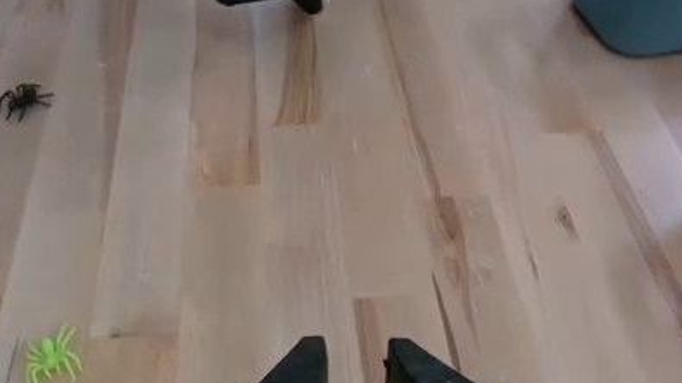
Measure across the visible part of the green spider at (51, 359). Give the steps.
Physical size ~ 2.1 cm
Edges: (28, 364), (74, 355)
Size in the image = sqrt((74 - 28)**2 + (364 - 355)**2) = 47 px
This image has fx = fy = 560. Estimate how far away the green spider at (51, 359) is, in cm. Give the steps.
Depth = focal length * physical size / size in the image = 560 * 2.1 / 47 = 25.0 cm
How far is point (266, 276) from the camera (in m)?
0.293
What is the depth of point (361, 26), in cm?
41.0
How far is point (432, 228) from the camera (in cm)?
31.2
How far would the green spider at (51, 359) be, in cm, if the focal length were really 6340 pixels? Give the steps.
Depth = focal length * physical size / size in the image = 6340 * 2.1 / 47 = 283.3 cm
